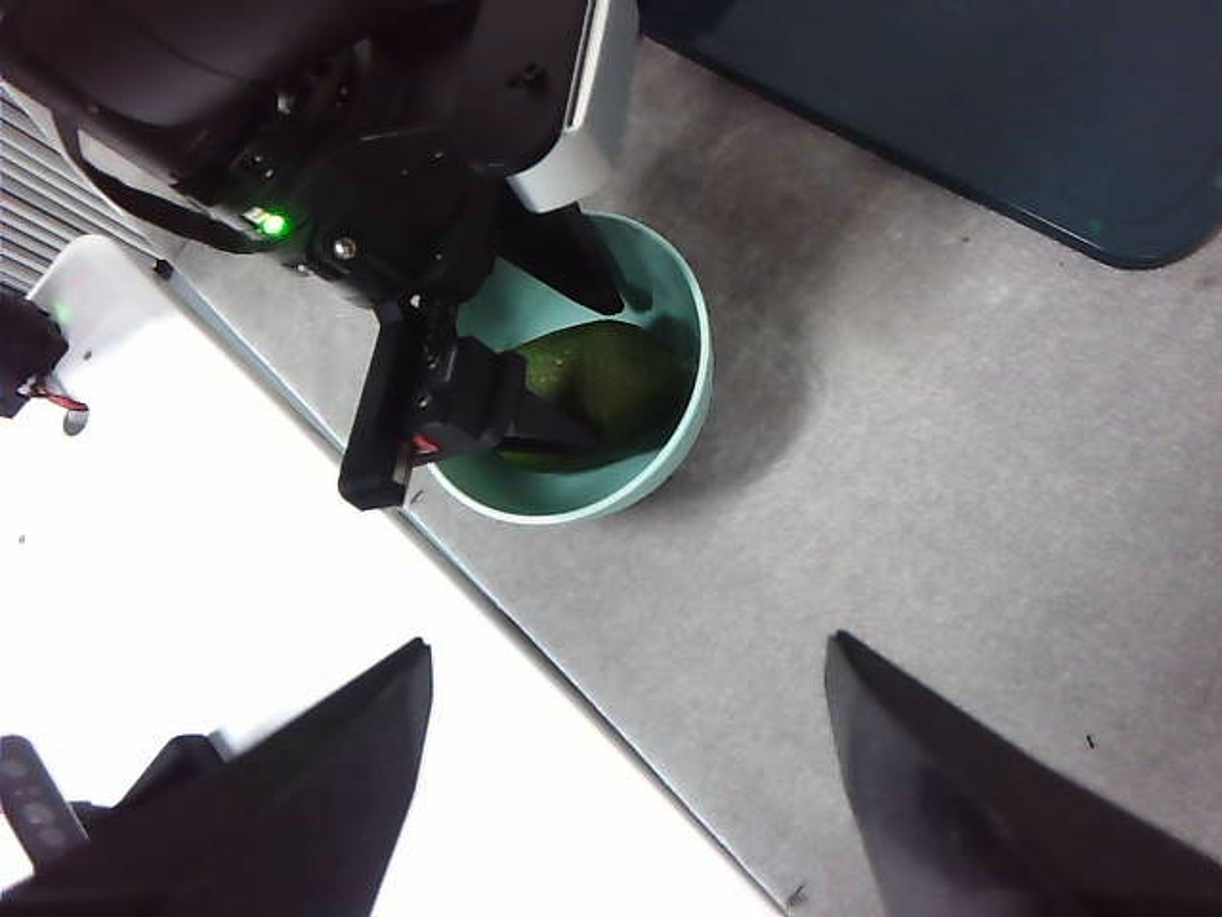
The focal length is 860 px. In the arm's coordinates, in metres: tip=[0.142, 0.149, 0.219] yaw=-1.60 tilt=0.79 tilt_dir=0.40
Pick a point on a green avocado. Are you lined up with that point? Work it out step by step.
Green avocado: pixel (608, 373)
Where the gripper would land, going straight down: (845, 716)
Gap right in the image: about -0.066 m
Gap up in the image: about 0.115 m
Image right, in the arm's axes = (cos(yaw), sin(yaw)) = (cos(-1.60), sin(-1.60)) = (-0.029, -1.000)
Image up, in the arm's axes = (-sin(yaw), cos(yaw)) = (1.000, -0.029)
Move = gap right * image right + gap up * image up = -0.066 * (-0.029, -1.000) + 0.115 * (1.000, -0.029) = (0.117, 0.063) m
New position = tip + move = (0.142, 0.149) + (0.117, 0.063) = (0.259, 0.212) m
Length of the move = sqrt(0.117^2 + 0.063^2) = 0.133 m
Lined up (within 0.02 m)? 0.133 >= 0.02, so no
